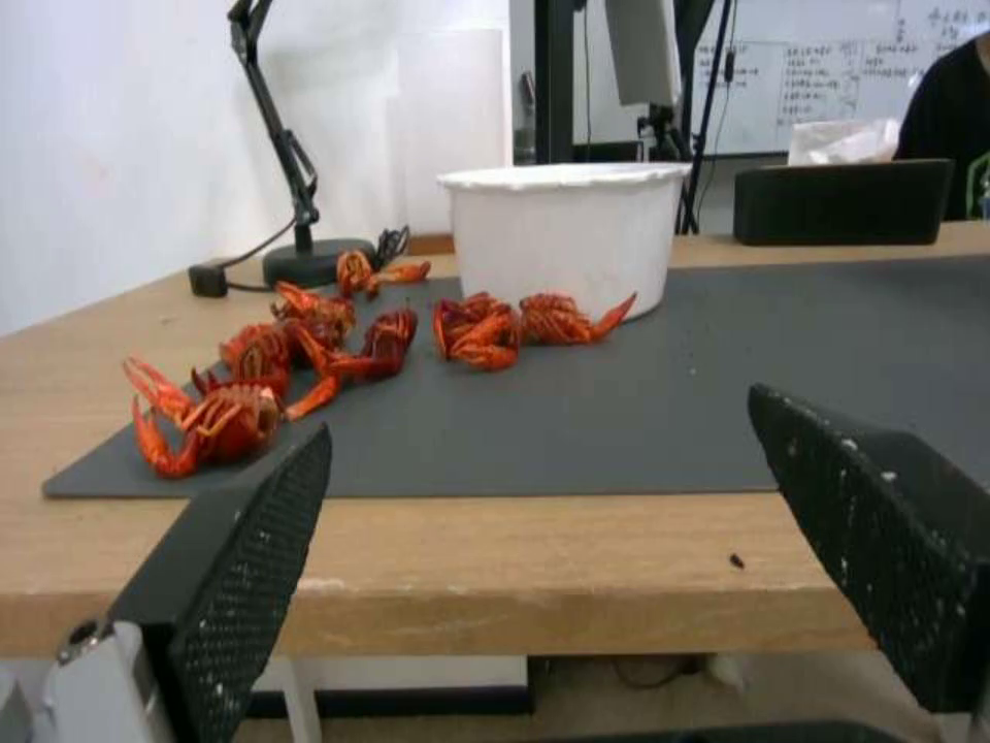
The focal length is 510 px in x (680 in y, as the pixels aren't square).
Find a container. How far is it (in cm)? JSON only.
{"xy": [579, 230], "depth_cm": 36.9}
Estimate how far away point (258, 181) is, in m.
0.788
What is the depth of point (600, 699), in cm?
111.5
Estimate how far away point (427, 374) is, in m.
0.341
